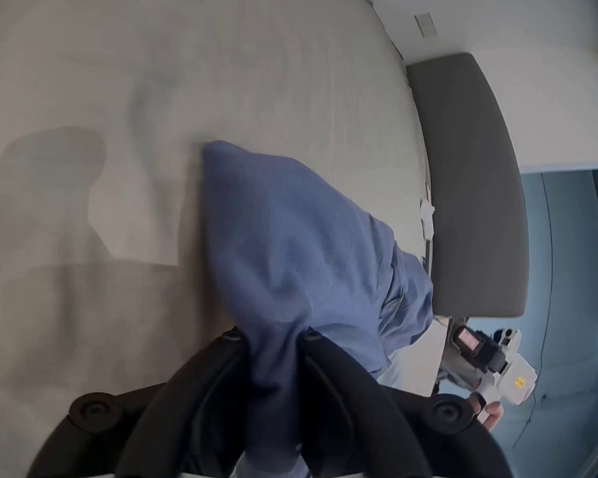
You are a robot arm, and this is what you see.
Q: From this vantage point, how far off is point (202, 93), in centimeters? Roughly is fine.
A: Estimated at 10cm.
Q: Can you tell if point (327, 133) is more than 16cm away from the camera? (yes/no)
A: Yes
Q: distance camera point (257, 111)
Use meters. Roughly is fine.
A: I'd say 0.14m.
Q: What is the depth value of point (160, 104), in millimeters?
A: That's 85mm.
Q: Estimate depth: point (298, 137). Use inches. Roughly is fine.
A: It's about 7in away.
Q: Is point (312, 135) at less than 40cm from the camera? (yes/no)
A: Yes
